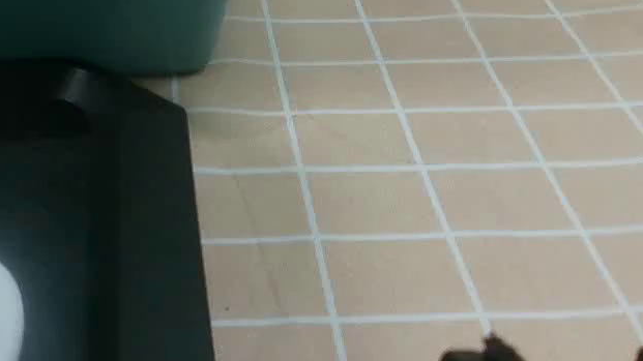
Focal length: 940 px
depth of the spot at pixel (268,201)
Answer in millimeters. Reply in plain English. From the viewpoint of this photo, the spot at pixel (268,201) is 357 millimetres away.
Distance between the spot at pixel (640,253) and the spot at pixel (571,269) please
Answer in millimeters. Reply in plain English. The spot at pixel (640,253) and the spot at pixel (571,269) are 29 millimetres apart.
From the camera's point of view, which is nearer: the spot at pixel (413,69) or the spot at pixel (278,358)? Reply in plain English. In the depth comparison of the spot at pixel (413,69) and the spot at pixel (278,358), the closer one is the spot at pixel (278,358).
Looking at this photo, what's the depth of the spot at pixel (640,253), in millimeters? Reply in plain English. Relative to the camera, the spot at pixel (640,253) sits at a depth of 355 millimetres.
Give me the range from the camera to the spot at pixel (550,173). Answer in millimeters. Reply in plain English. In camera coordinates, the spot at pixel (550,173) has a depth of 388 millimetres.
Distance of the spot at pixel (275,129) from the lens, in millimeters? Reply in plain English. The depth of the spot at pixel (275,129) is 393 millimetres.
